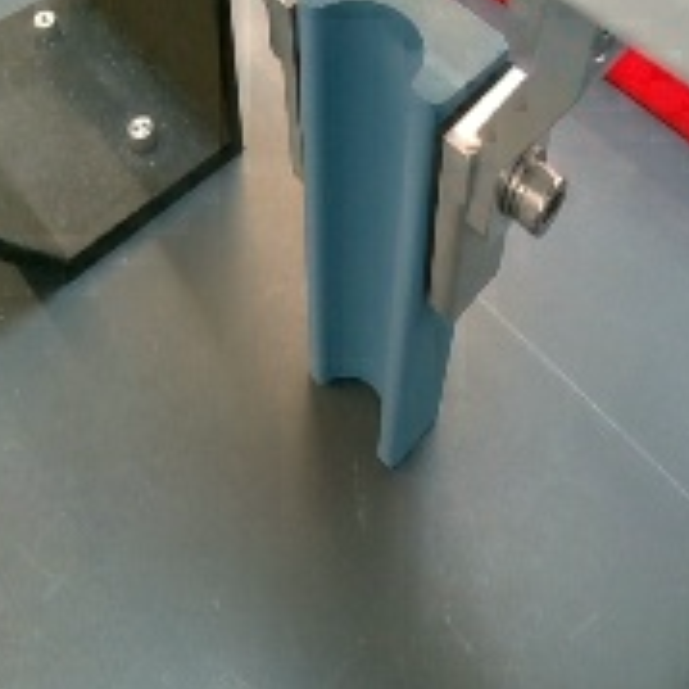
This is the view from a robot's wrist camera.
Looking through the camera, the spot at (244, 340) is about 0.203 meters away.
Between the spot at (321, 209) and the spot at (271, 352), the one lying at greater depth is the spot at (271, 352).
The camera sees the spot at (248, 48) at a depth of 0.279 meters.
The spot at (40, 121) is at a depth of 0.240 meters.
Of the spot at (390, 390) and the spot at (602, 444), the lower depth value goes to the spot at (390, 390).
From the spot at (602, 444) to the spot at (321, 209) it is 0.108 meters.
